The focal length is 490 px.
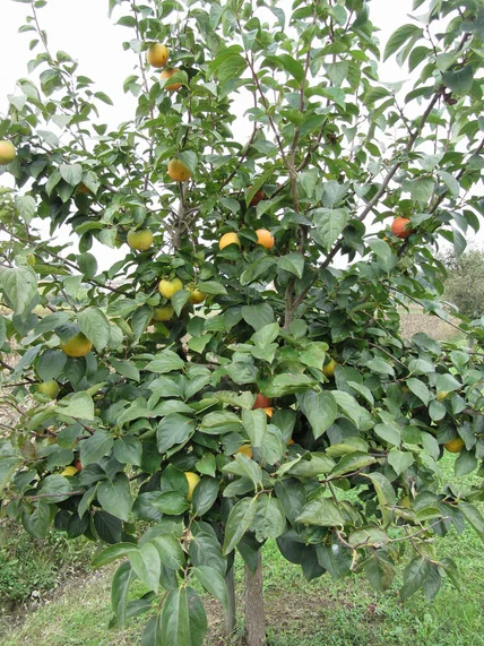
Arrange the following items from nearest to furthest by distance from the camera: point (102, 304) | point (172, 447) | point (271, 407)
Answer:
point (172, 447) → point (271, 407) → point (102, 304)

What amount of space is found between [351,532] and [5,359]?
321 centimetres

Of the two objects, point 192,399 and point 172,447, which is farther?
point 192,399

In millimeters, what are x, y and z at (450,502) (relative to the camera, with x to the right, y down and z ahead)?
(497, 428, 1160)

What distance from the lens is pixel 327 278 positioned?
1.34 m

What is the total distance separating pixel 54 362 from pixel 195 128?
0.84 m

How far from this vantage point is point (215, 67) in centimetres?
105

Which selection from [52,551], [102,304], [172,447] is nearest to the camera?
[172,447]

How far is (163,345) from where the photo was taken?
1544 mm

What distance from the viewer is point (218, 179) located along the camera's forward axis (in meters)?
1.64

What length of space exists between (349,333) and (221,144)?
0.68 metres

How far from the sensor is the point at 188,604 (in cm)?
70

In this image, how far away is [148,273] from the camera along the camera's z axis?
4.69 feet

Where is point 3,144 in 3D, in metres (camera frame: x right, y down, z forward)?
(-0.64, -0.48, 1.32)

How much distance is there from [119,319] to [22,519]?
1.72 feet

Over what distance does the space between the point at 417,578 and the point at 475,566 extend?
231 cm

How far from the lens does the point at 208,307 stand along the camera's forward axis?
4.96 ft

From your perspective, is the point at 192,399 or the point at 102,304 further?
the point at 102,304

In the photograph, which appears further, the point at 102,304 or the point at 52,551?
the point at 52,551

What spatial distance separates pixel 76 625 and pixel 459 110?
2756mm

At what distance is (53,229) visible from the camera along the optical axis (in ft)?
5.27

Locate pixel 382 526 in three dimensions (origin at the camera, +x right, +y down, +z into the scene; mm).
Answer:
(275, 397, 952)

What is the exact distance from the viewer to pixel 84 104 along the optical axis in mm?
1714
